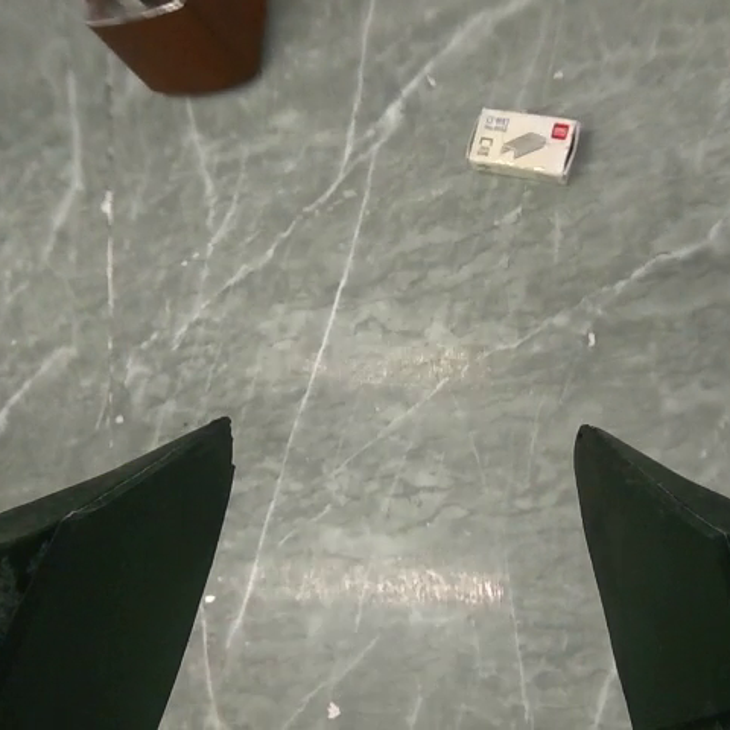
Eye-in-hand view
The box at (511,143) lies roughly 0.23m from the fingertips.
